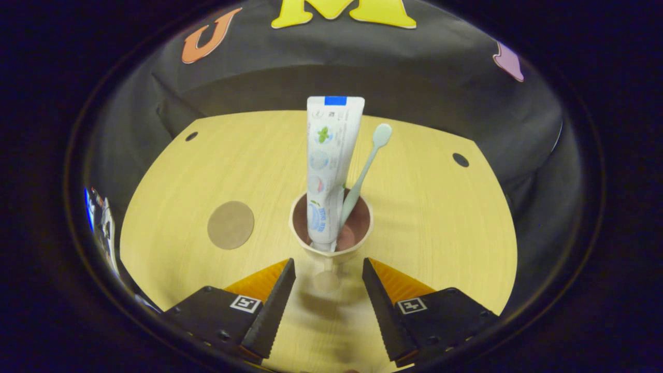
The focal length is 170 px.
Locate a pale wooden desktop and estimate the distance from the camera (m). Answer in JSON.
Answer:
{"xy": [440, 217], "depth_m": 0.238}

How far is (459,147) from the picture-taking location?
0.365 m

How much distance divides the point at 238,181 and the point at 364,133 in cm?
30.2

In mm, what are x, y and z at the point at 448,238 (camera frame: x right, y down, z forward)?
(188, 88, 213)

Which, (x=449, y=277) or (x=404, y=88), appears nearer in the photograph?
(x=449, y=277)

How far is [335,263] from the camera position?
18.6 cm

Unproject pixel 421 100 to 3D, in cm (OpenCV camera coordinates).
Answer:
(24.6, -28.6, 35.0)

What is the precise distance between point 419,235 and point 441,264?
2.59 inches

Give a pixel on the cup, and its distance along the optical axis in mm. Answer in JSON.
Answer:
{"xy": [352, 237], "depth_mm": 211}

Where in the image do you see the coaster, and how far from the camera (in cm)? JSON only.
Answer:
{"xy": [230, 225], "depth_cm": 21.8}

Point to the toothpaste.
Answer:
[328,171]

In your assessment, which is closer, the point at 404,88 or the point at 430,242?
the point at 430,242

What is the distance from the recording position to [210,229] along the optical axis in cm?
21.0

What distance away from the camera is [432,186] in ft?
0.913

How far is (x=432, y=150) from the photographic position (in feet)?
1.141

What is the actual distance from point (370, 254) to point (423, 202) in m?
0.138

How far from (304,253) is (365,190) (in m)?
0.147

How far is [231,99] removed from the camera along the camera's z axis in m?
0.424

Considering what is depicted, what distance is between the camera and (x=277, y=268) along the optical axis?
0.417 ft

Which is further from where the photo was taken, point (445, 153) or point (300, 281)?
point (445, 153)

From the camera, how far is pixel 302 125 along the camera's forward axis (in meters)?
0.390
